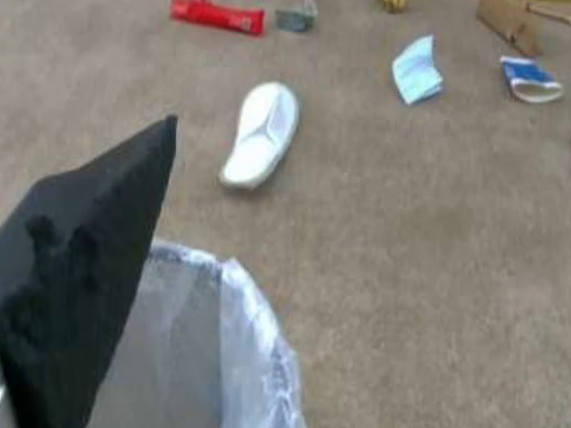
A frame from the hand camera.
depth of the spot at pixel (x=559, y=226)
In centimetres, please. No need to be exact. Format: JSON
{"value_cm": 83}

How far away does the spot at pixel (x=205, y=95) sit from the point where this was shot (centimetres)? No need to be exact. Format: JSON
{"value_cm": 108}

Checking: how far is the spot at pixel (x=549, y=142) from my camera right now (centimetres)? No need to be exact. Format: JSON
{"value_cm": 97}

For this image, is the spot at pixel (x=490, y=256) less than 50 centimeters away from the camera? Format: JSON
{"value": false}

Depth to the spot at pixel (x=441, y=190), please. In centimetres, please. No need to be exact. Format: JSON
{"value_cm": 89}

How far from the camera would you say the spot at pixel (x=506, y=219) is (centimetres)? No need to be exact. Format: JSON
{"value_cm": 84}

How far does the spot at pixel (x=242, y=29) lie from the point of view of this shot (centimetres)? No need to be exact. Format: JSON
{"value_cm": 125}

